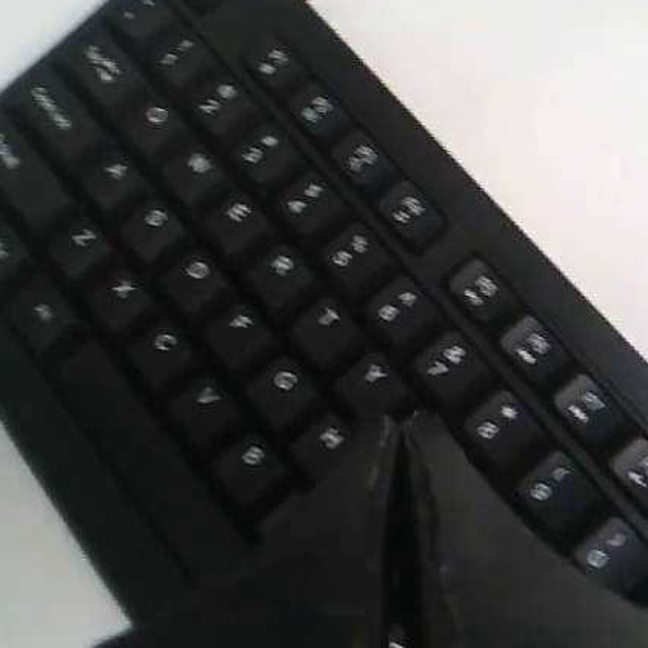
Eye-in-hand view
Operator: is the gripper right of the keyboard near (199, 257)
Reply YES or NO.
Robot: YES
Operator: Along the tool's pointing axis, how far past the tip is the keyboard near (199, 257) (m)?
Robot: 0.097
